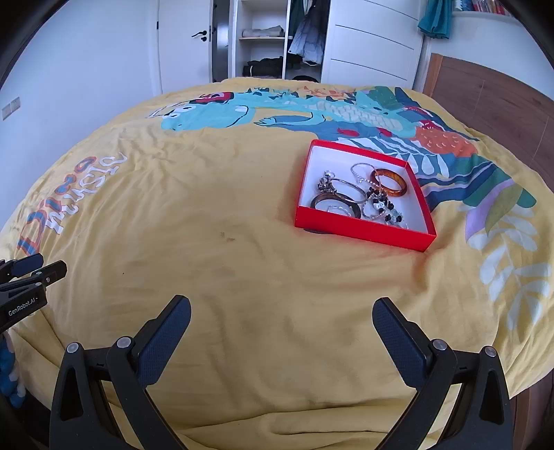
The direct distance between the spot at (x=317, y=295) and the yellow bedspread located at (x=242, y=262) works out to 0.092 metres.
The distance of the red box located at (x=360, y=235) from the spot at (x=116, y=286) is about 0.318 metres.
The spot at (x=108, y=180) has a depth from the camera of 0.339 metres.
Between the red box located at (x=360, y=235) and the spot at (x=116, y=286), the one closer to the camera is the spot at (x=116, y=286).
For the spot at (x=186, y=373) versus the spot at (x=369, y=302), the deeper object is the spot at (x=369, y=302).
